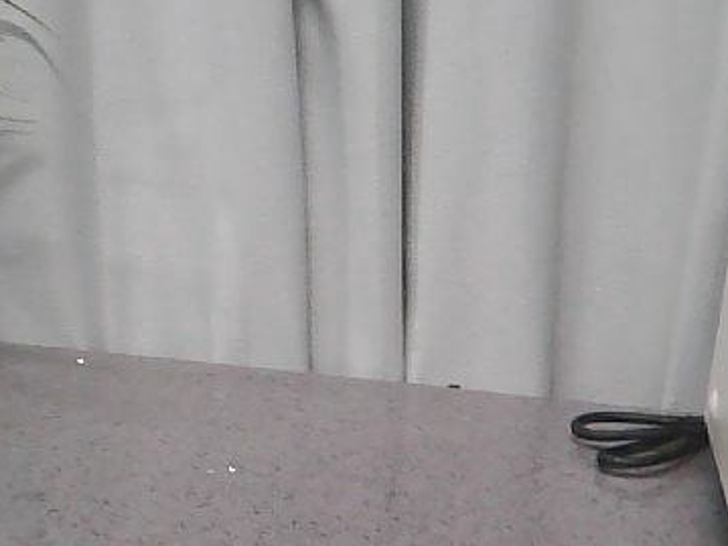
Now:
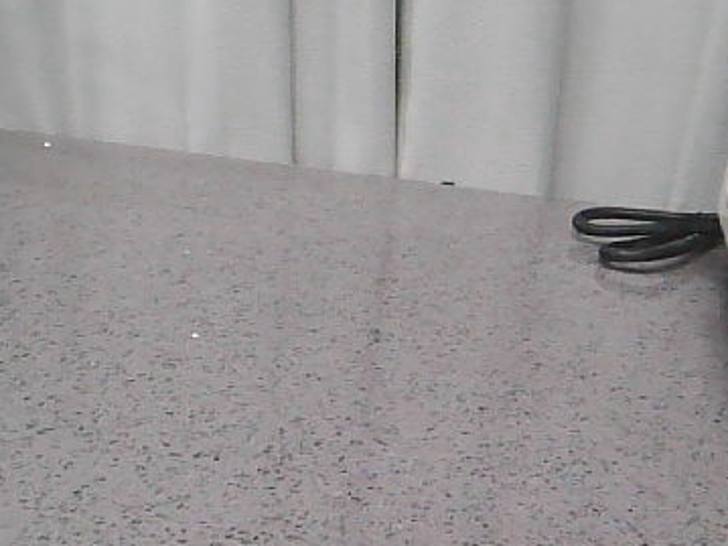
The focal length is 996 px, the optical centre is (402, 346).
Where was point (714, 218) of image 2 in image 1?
[702, 422]
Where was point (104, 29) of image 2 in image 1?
[136, 256]
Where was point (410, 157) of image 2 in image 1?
[418, 362]
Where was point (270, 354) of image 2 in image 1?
out of view
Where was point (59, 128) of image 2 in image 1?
[92, 343]
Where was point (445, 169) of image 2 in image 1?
[451, 372]
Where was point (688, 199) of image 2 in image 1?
[679, 399]
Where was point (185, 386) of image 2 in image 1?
out of view
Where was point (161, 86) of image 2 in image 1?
[187, 304]
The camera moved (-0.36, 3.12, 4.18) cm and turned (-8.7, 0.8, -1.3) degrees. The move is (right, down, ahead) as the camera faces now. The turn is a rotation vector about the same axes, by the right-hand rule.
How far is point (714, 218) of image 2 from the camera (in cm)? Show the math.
Same point in image 1: (702, 422)
Lens distortion: small
Corrected for the turn = (702, 422) rotated by (8.7, -0.8, 1.3) degrees = (687, 277)
Disparity in y = 277 - 218 = 59 px
Pixels from centre = 277 - 346 = -69 px
Depth = (focal length · move down - pixels from centre · move ahead) / disparity = (996 · 3.12 - (-69) · 4.18) / 59 = (3107.52 - (-288.42)) / 59 = 3395.94 / 59 = 57.6 cm
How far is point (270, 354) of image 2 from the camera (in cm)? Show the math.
Same point in image 1: out of view, so can't triangulate
Depth by eye ≈ 43.4 cm
